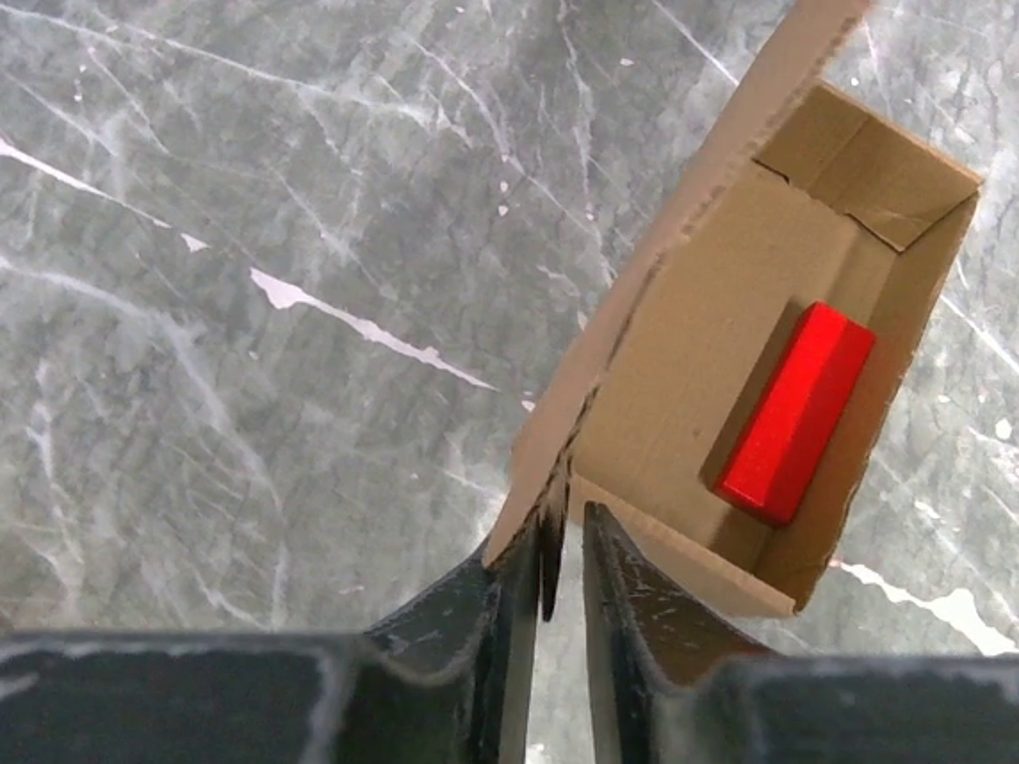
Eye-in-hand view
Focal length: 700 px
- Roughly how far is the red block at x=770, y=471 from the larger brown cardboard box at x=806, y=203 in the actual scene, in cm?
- Somewhere around 12.5 cm.
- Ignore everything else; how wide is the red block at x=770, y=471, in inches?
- About 1.2 in across.
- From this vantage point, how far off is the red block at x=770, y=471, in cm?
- Estimated at 25.4 cm.
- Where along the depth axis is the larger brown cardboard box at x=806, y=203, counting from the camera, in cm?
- Estimated at 30.0 cm.
